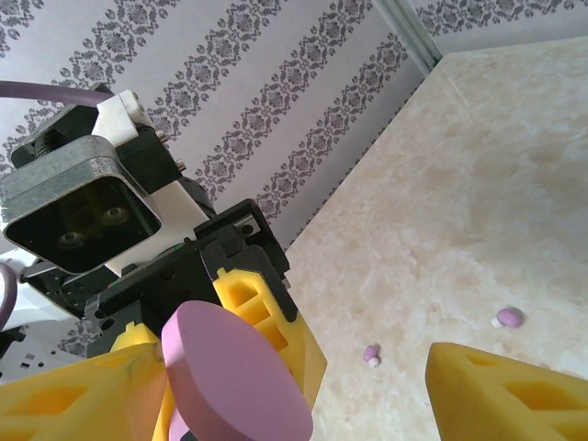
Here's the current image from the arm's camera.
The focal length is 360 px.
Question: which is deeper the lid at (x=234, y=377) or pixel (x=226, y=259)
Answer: pixel (x=226, y=259)

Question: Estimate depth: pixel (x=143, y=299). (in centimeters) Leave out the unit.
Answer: 16.6

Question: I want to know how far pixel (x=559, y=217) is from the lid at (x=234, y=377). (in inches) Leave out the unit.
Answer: 17.1

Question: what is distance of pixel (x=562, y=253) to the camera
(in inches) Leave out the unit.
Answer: 14.6

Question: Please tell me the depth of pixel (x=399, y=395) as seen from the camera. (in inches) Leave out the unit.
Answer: 16.2

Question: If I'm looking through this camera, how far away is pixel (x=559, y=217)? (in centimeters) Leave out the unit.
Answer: 39.5

